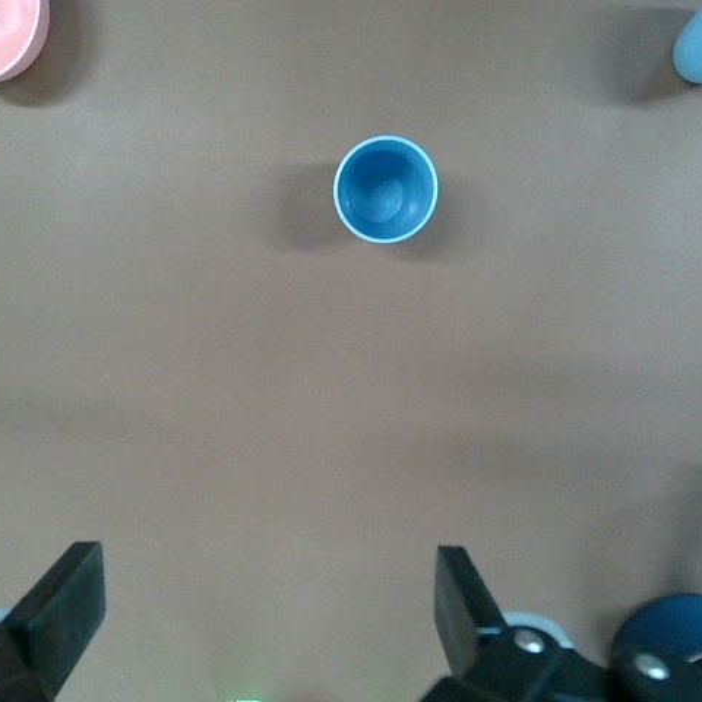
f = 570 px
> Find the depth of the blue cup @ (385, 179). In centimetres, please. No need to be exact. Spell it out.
fifty-two centimetres
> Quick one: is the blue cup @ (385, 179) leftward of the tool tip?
no
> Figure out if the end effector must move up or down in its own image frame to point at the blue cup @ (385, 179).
up
